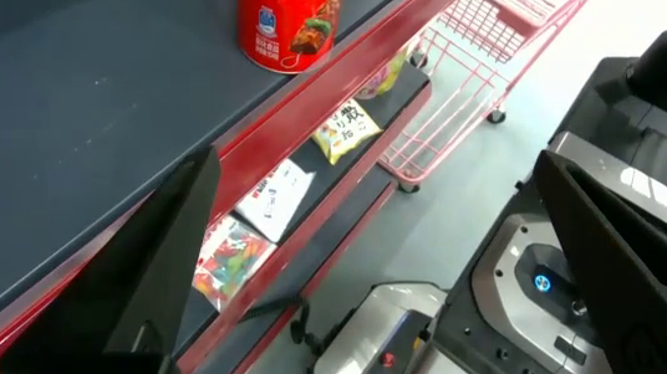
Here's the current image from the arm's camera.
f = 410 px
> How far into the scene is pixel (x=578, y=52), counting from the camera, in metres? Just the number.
1.948
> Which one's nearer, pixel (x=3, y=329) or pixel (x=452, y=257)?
pixel (x=3, y=329)
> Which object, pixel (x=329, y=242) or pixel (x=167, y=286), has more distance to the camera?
pixel (x=329, y=242)
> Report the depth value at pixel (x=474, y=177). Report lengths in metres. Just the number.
1.498
